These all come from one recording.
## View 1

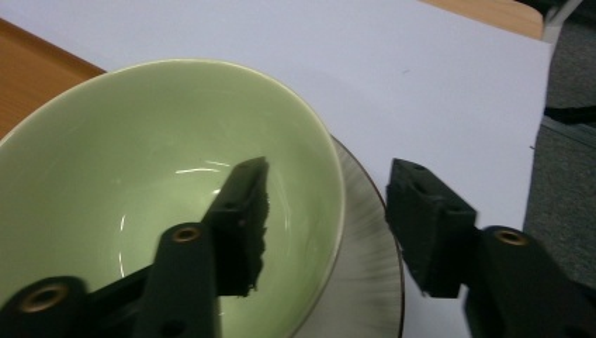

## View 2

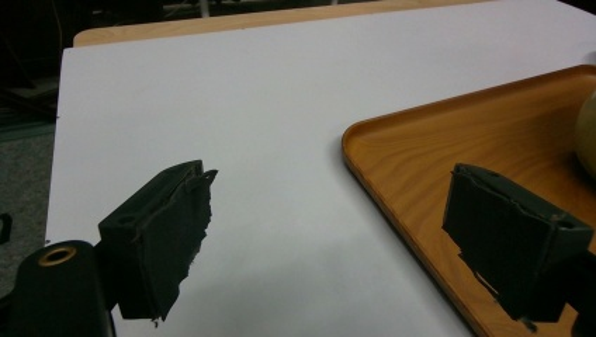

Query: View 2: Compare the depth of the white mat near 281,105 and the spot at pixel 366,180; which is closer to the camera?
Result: spot at pixel 366,180
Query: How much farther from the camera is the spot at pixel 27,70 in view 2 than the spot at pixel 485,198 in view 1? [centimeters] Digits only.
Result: 108.9
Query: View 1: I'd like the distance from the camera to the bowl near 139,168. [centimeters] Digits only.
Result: 16.0
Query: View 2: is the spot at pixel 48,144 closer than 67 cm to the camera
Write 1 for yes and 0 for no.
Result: 0
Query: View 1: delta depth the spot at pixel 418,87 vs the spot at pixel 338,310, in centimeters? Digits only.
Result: 9.5
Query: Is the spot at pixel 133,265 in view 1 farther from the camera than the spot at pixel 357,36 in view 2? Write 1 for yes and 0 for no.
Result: 0
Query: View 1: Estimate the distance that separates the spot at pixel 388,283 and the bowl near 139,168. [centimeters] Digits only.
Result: 13.6
